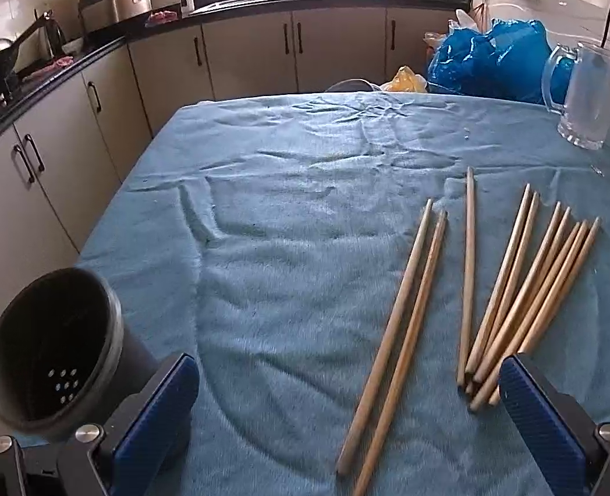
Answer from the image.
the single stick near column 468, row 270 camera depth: 25.1 centimetres
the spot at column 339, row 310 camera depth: 24.3 centimetres
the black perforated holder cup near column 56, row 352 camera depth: 15.4 centimetres
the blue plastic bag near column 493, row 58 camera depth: 61.1 centimetres
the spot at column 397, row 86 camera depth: 79.0 centimetres
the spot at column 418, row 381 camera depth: 20.0 centimetres
